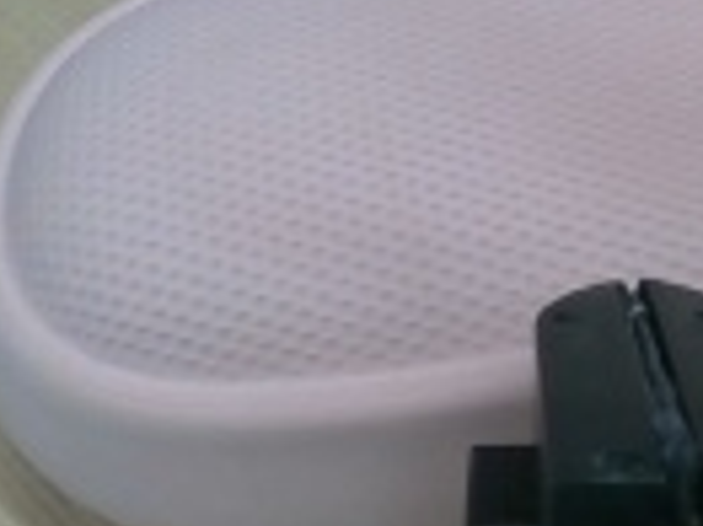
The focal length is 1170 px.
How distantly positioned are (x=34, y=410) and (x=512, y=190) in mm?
50

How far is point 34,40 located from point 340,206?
107 millimetres

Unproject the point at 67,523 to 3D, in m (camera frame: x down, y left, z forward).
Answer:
(0.031, 0.033, 0.146)

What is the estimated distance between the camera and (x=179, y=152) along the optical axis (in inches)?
5.34

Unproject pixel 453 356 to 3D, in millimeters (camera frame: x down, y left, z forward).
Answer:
(8, -9, 102)

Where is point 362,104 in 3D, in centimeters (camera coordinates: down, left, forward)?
(-1.7, -0.2, 12.7)

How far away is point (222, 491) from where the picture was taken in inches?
4.17

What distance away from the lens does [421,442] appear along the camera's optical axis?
0.10 metres

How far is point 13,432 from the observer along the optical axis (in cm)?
14.4

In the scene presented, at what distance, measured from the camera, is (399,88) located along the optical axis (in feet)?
0.42

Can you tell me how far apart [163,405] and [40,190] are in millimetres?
48

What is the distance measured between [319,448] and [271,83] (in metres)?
0.06

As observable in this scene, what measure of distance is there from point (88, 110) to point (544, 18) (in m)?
0.06

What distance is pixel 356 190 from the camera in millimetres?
116

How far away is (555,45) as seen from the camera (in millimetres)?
133

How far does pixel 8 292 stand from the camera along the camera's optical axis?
0.13 meters

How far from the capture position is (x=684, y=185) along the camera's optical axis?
112 millimetres
